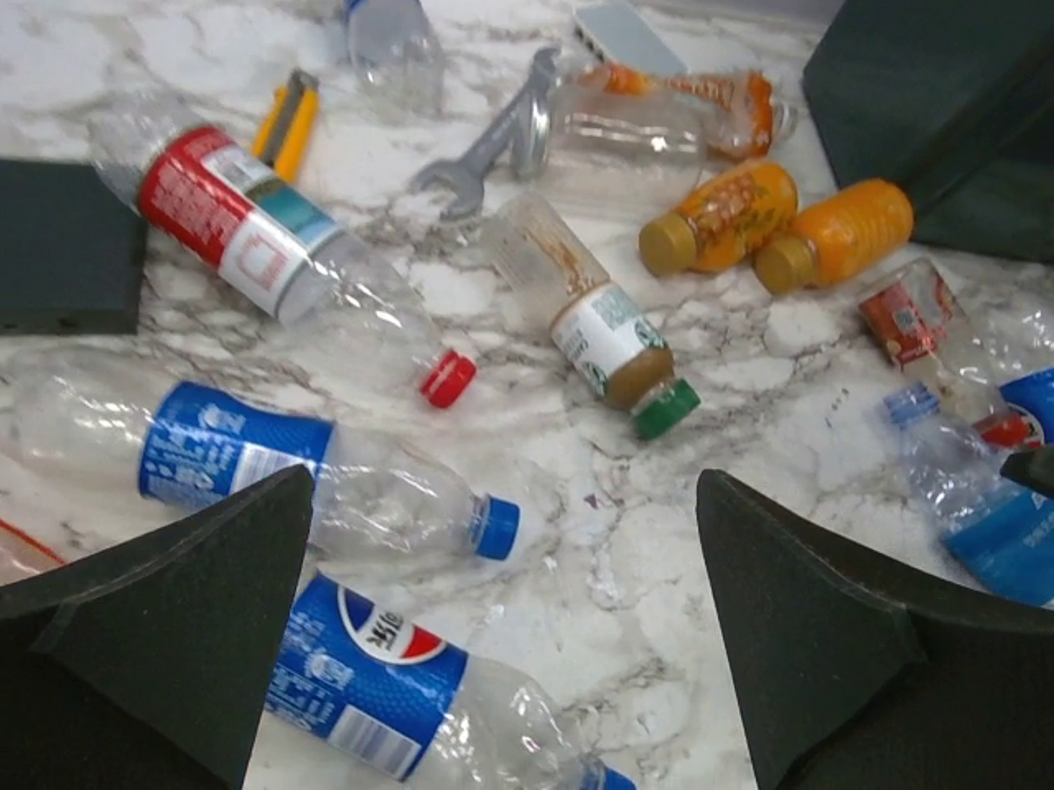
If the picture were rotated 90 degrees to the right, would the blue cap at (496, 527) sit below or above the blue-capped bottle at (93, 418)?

below

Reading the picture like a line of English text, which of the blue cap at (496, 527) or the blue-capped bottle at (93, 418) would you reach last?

the blue cap

